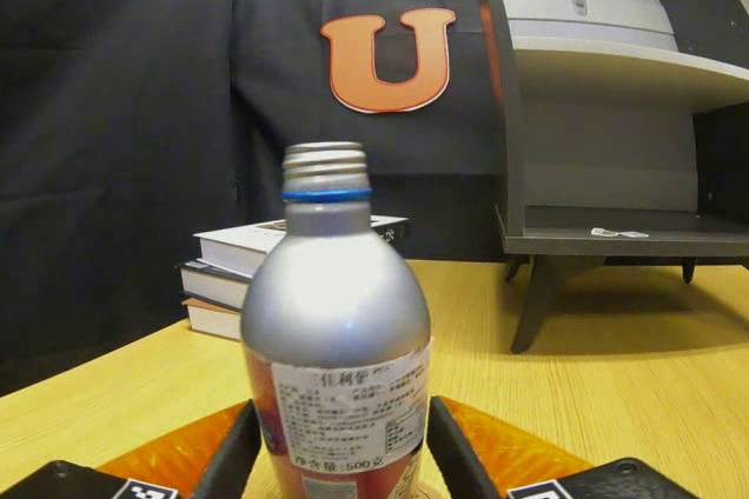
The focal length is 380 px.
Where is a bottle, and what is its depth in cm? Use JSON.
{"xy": [335, 304], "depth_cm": 9.9}
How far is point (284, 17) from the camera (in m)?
0.749
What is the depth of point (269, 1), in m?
0.746
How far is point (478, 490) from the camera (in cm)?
7.7
